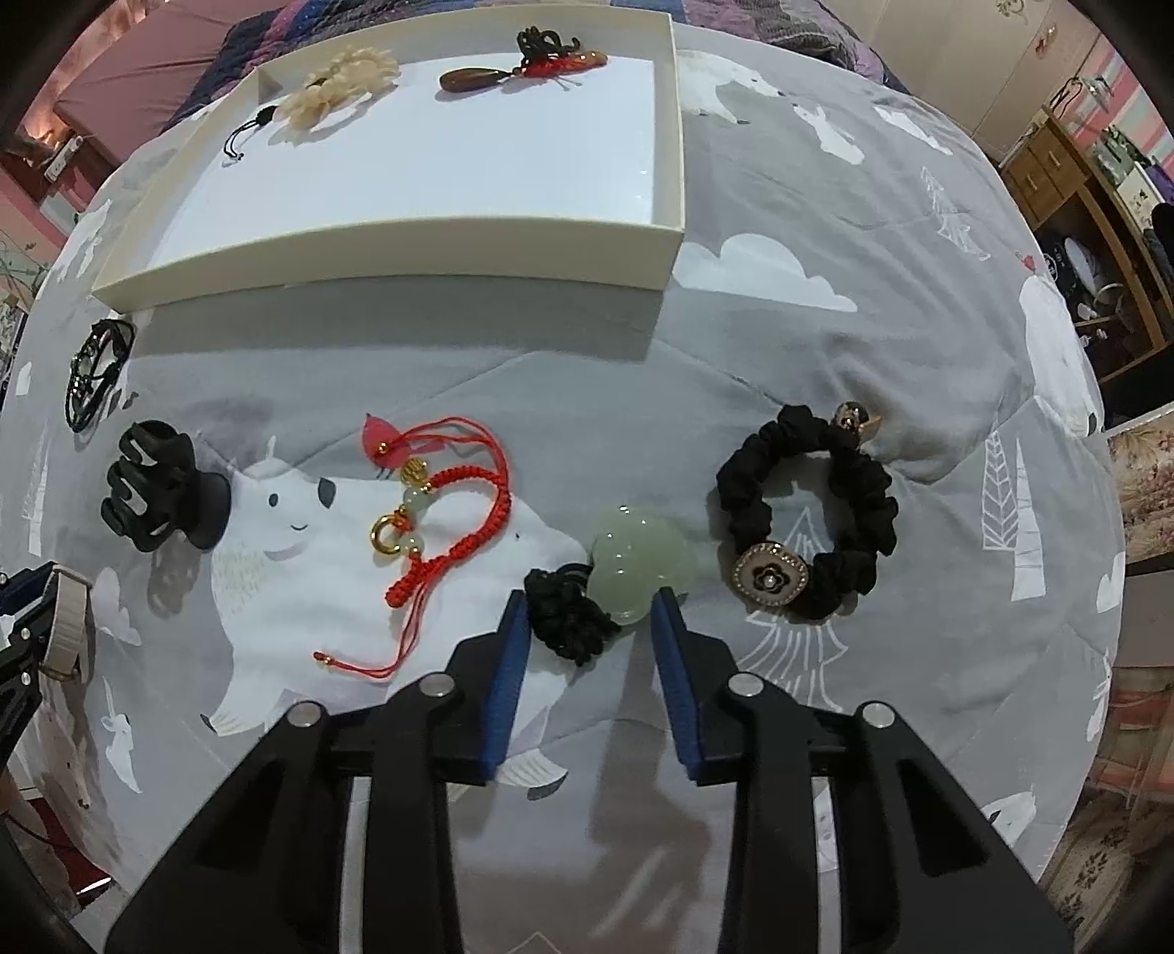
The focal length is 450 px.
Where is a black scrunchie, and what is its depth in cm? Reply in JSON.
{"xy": [569, 621], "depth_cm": 12.2}
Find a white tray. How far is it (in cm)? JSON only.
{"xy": [523, 177], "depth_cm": 16.6}
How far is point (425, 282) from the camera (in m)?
0.15
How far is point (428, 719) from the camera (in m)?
0.07
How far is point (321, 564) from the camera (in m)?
0.13
